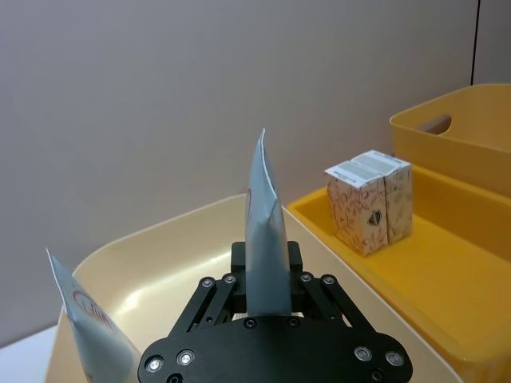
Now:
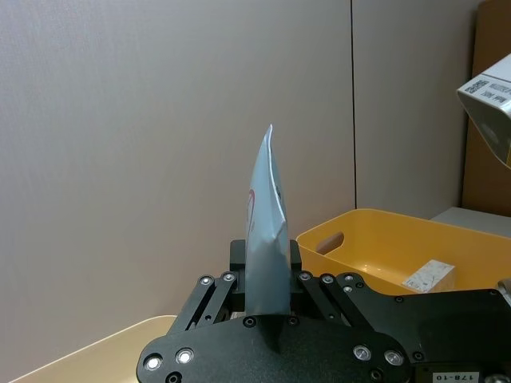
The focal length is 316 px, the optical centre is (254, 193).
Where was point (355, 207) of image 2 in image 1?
[471, 83]
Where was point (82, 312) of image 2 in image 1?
[172, 184]
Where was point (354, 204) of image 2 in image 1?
[470, 80]
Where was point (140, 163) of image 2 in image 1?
[211, 29]
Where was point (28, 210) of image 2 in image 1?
[112, 82]
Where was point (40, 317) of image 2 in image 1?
[137, 186]
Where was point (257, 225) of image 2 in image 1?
moved
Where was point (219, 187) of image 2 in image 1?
[300, 57]
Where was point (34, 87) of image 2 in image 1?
out of view
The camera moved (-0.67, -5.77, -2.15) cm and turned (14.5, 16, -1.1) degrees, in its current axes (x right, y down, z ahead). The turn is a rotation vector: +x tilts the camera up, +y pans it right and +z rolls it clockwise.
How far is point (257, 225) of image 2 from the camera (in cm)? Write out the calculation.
In image 1: it moved, so can't triangulate
Depth by eye: about 12.4 cm
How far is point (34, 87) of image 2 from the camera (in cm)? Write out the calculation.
In image 1: out of view, so can't triangulate
Depth by eye: about 29.8 cm
